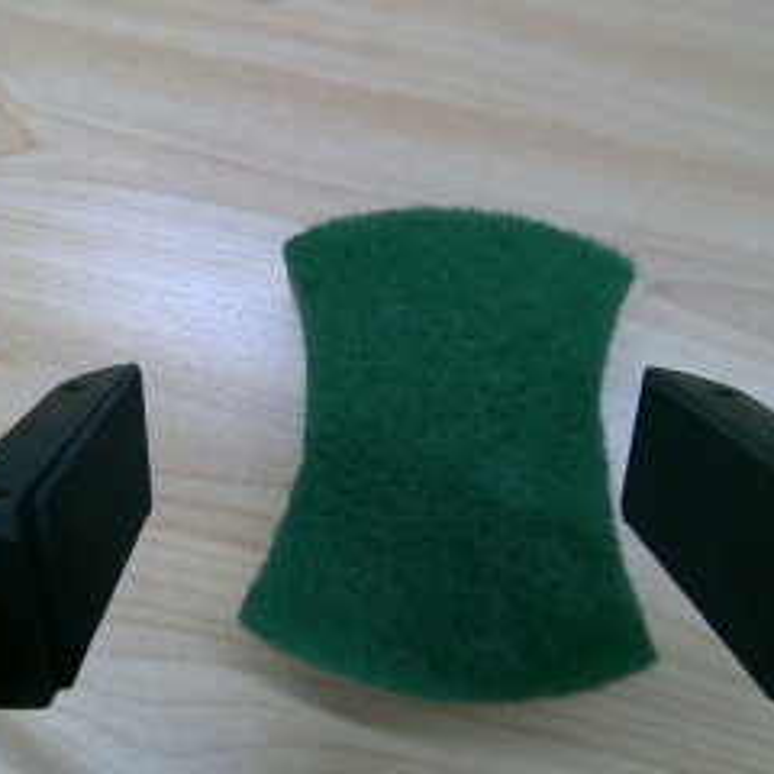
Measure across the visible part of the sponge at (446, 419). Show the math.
Real span ≈ 9.9 cm
Edge pixels: (446, 211), (446, 701)
Span in the image = 701 - 211 = 490 px
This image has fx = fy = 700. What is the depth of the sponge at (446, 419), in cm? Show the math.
Depth = focal length * real span / span in the image = 700 * 9.9 / 490 = 14.1 cm
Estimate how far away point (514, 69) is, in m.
0.196
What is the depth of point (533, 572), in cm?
12.9
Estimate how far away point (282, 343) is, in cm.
17.6
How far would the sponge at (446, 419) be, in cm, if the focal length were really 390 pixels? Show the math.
Depth = focal length * real span / span in the image = 390 * 9.9 / 490 = 7.9 cm
